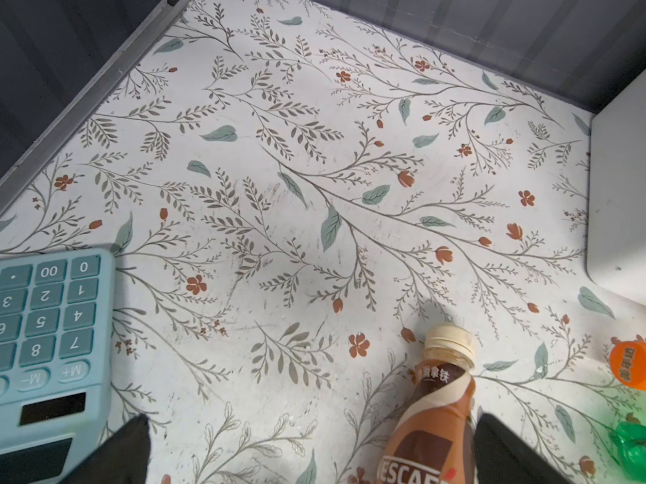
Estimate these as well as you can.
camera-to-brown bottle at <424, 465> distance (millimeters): 175
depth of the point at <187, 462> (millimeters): 197
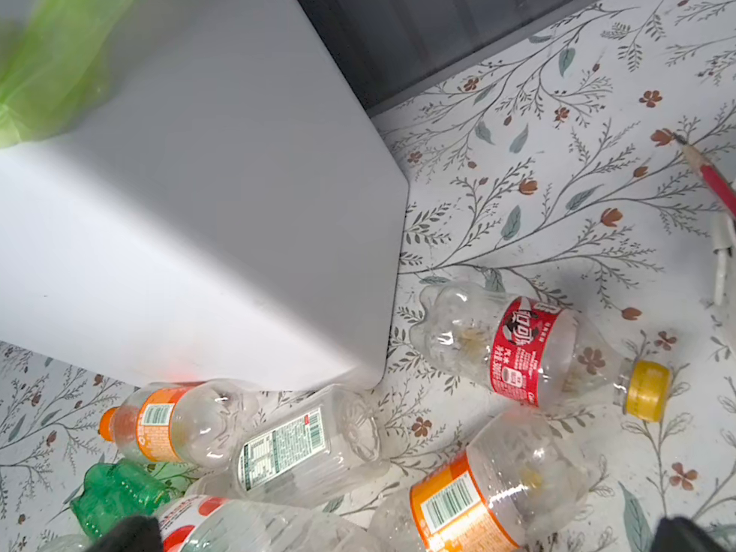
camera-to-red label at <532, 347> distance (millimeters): 290
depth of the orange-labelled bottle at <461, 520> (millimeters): 273
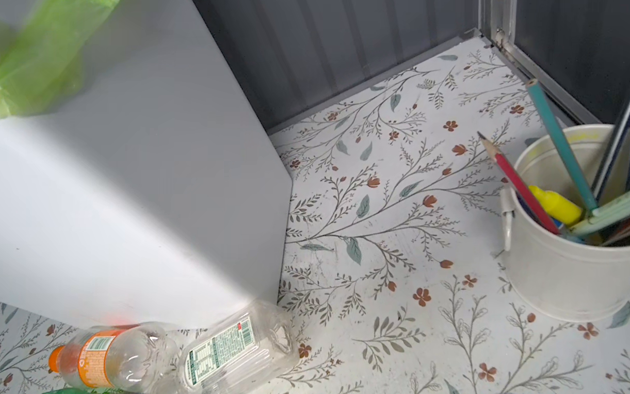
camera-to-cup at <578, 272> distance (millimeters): 215
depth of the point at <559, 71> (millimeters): 456
